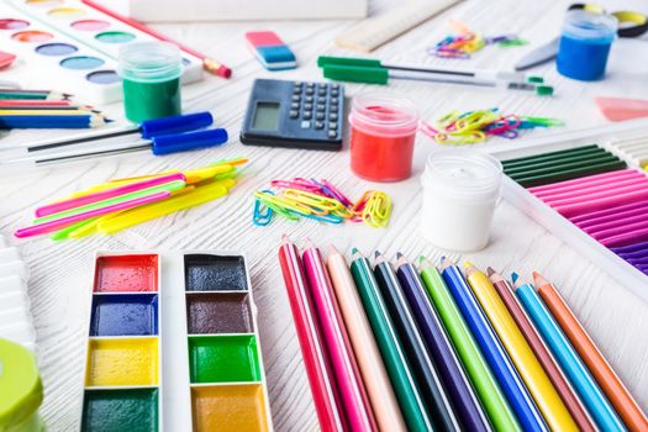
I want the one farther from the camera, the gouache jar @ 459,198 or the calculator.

the calculator

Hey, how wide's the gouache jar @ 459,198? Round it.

3 cm

